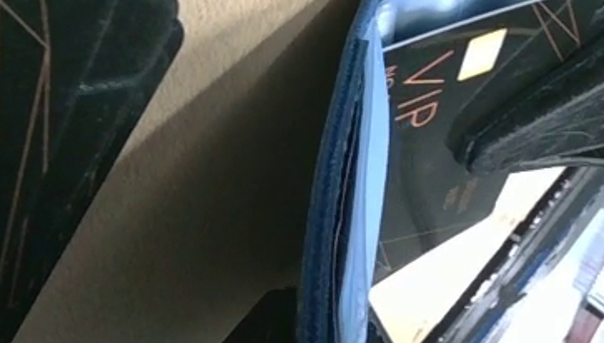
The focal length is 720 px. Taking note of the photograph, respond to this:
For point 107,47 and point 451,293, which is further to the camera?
point 451,293

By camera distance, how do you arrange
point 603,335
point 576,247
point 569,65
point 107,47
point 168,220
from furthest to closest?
point 603,335, point 576,247, point 569,65, point 168,220, point 107,47

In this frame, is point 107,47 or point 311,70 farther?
point 311,70

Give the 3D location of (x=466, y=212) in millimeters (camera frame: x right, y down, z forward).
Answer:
(44, 11, 187)

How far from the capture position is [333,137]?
10.1 cm

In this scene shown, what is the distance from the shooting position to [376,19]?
0.378ft

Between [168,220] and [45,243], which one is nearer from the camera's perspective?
[45,243]

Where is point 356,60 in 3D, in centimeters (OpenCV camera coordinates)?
(0.8, -1.6, 10.7)

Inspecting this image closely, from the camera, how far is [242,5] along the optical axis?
0.326 ft

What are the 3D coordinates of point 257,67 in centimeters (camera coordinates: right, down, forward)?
(-0.7, -1.6, 10.9)

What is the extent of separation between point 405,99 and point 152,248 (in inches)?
2.08

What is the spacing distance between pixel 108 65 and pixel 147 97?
0.49 inches

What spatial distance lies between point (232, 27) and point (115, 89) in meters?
0.030

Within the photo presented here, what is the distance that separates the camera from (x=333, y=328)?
99 mm

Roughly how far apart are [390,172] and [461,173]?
2.9cm

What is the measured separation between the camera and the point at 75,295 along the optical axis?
0.346ft

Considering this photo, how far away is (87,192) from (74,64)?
19mm

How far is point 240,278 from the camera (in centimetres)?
14.2

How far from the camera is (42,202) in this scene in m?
0.074

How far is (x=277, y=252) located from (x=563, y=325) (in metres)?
0.664

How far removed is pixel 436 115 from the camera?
0.469ft

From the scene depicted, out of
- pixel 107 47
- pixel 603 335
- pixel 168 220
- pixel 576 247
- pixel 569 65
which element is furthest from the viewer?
pixel 603 335

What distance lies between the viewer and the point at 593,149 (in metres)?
0.168
